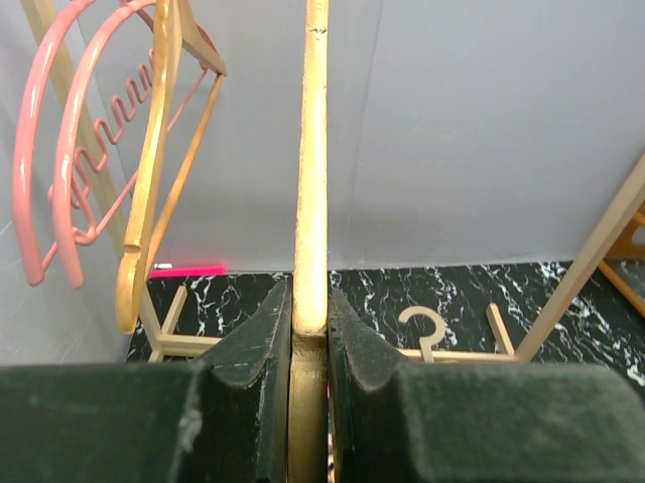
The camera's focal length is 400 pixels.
- Which is farther out, the point at (317, 330) or the point at (556, 237)?
- The point at (556, 237)
- So which is further, the point at (176, 25) or the point at (163, 298)?
- The point at (163, 298)
- For the point at (31, 97) and the point at (553, 262), which is farther from the camera?
- The point at (553, 262)
- How far does the camera sit from the point at (351, 22)?
- ~57.5 cm
- Roughly how far is the point at (317, 330) from the point at (556, 237) in the actual scene?
- ~91.2 cm
